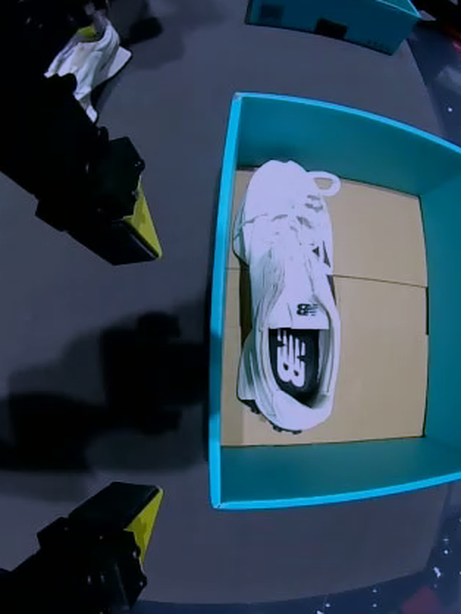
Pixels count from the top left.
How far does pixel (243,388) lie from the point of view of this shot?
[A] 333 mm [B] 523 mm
A
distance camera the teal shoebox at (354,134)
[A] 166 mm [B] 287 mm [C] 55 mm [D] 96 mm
B
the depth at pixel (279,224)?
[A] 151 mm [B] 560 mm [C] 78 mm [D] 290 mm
D
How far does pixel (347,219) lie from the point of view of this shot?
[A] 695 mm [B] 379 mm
B
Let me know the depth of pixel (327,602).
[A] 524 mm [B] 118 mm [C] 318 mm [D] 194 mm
C
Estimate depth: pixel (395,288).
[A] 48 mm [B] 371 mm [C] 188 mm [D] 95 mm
B
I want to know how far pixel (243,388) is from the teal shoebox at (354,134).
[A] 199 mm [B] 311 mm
B
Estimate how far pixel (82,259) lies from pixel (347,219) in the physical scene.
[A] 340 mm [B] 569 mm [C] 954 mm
A
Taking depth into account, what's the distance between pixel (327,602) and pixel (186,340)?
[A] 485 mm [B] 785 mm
A
